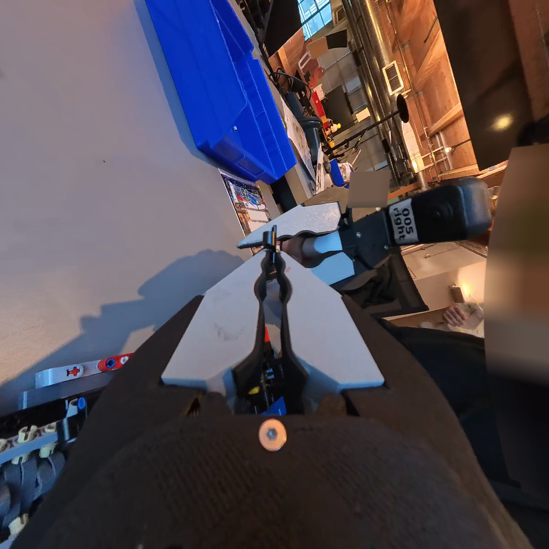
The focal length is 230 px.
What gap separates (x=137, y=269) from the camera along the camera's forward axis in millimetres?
197

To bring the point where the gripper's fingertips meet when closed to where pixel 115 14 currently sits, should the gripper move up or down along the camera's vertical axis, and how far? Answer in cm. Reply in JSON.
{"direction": "up", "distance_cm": 30.7}

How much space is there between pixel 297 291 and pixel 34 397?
13.9 cm

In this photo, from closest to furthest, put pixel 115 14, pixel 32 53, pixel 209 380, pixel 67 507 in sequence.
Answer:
pixel 67 507, pixel 209 380, pixel 32 53, pixel 115 14

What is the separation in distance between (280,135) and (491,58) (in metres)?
4.028

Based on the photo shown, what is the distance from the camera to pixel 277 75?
0.786m

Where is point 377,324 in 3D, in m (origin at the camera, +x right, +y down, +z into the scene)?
(0.037, 0.018, 0.082)

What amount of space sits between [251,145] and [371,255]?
0.420 metres

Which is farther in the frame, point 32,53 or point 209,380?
point 32,53

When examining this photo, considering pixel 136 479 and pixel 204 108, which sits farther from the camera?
pixel 204 108

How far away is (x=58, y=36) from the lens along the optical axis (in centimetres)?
20.4

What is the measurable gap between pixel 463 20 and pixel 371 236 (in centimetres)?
435.5

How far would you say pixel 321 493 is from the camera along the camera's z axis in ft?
0.138

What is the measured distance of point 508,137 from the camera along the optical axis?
2832mm

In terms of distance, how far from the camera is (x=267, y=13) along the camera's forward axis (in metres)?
0.627

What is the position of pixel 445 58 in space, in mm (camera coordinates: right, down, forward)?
(3410, -4317, 4597)

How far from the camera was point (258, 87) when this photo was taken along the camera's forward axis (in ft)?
1.646

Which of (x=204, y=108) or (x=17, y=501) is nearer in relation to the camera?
(x=17, y=501)

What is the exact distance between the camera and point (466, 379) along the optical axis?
0.289 meters

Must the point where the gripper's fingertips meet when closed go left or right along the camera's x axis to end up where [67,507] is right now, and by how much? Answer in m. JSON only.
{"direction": "left", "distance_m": 0.038}

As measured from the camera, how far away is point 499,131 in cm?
285.2

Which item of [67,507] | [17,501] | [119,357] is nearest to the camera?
[67,507]

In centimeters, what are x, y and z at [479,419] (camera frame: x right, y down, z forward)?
(21.8, 15.4, 24.5)

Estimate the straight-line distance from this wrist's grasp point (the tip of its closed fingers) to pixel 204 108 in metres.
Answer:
0.300

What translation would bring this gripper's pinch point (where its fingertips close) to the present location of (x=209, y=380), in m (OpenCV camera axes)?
(-0.018, 0.045, -0.088)

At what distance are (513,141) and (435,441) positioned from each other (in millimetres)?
4333

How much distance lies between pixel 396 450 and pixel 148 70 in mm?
447
